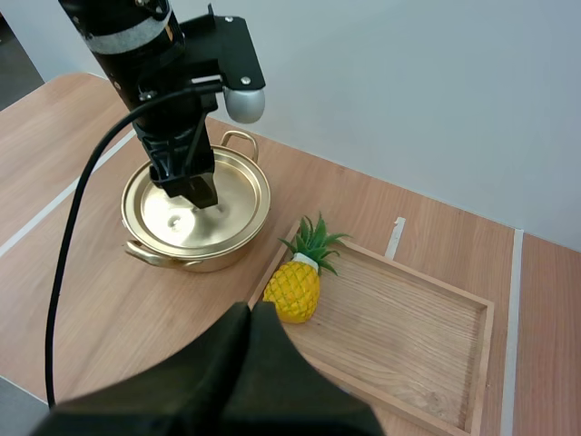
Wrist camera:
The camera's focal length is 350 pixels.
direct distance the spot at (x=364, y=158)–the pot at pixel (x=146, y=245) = 329 millimetres
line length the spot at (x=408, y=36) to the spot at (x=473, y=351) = 352 millimetres
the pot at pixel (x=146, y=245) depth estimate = 366 millimetres
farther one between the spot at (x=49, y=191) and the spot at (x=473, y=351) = the spot at (x=49, y=191)
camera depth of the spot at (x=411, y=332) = 398 millimetres
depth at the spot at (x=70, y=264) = 429 millimetres
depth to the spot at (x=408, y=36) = 373 millimetres
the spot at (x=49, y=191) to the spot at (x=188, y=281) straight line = 252 millimetres
